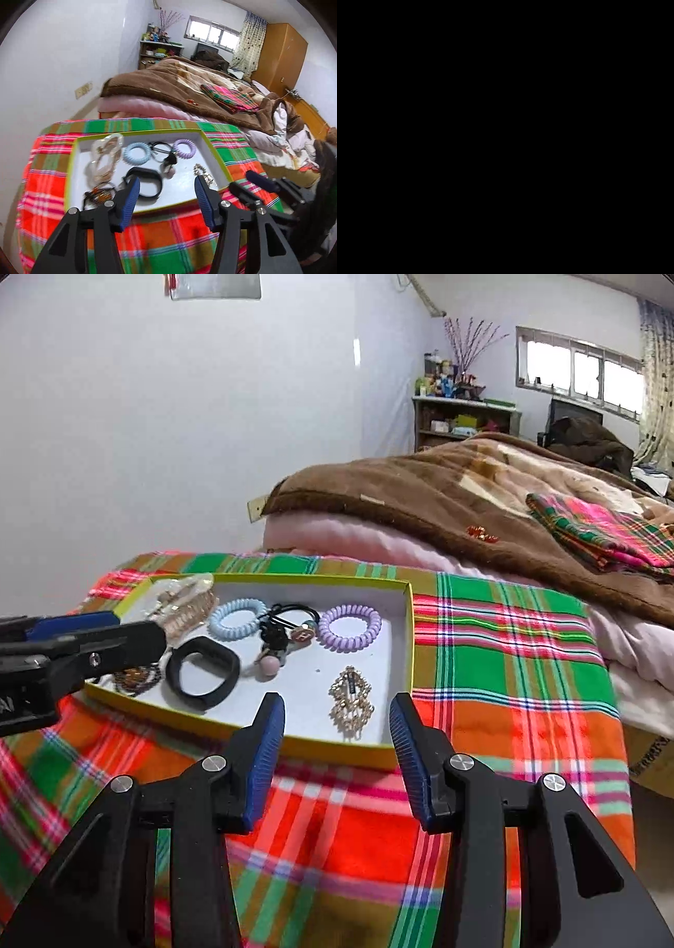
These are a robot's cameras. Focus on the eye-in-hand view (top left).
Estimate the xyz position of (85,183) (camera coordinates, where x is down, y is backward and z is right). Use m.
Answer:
(0.066, -0.186, -0.140)

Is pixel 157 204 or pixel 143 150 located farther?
pixel 143 150

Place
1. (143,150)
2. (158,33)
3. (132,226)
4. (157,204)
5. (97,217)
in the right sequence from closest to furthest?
(97,217), (132,226), (157,204), (143,150), (158,33)

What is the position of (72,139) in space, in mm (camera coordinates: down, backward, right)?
(-12, -240, -216)

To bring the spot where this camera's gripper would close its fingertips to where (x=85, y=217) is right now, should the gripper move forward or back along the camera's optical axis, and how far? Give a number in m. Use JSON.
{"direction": "back", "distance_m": 0.067}

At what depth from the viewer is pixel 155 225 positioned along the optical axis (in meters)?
0.166

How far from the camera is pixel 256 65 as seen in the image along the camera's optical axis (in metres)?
1.679

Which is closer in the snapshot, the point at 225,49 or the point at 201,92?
the point at 201,92

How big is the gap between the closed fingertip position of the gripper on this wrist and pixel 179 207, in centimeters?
8.8

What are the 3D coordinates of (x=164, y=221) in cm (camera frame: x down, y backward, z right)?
(11.6, -17.3, -0.3)

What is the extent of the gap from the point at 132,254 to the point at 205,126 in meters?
0.350

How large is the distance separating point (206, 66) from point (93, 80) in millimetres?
1712

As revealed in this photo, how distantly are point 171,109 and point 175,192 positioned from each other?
322mm

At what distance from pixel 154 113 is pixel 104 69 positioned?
116.4cm

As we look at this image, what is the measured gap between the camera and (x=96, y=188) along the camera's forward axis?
16.9 centimetres

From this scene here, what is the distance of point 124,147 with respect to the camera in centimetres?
25.7

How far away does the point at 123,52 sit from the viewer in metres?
1.330

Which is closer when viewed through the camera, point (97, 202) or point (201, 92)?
point (97, 202)

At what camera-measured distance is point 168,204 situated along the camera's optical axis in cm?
19.3

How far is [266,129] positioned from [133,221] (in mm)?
763

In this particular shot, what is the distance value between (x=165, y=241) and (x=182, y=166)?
143 mm

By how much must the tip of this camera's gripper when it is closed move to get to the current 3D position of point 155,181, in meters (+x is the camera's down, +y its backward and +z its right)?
(0.029, -0.086, -0.019)

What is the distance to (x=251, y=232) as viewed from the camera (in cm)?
5.6

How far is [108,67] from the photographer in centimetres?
117.6

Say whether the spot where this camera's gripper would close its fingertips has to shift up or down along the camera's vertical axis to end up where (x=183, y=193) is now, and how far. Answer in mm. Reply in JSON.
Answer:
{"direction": "down", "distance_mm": 48}

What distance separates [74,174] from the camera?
0.182m

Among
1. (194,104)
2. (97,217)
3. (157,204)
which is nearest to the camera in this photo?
(97,217)
